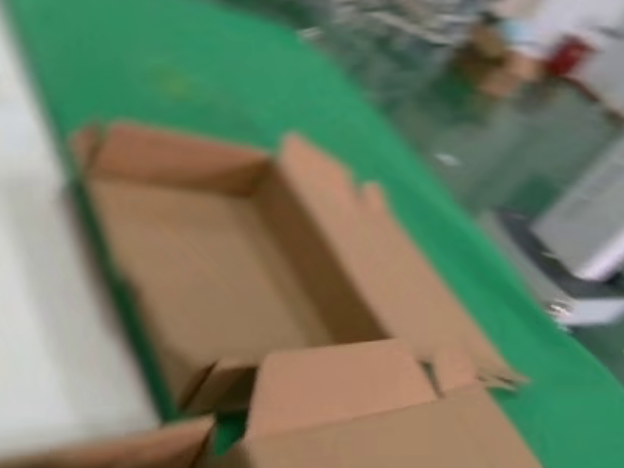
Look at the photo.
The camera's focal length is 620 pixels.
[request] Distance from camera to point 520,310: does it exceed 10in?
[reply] yes
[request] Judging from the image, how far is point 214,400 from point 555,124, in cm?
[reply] roughly 619.3cm
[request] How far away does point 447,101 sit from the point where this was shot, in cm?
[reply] roughly 487.8cm
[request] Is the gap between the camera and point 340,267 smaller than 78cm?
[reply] yes
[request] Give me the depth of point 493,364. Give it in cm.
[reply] roughly 64.8cm
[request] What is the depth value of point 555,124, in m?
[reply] roughly 6.028m
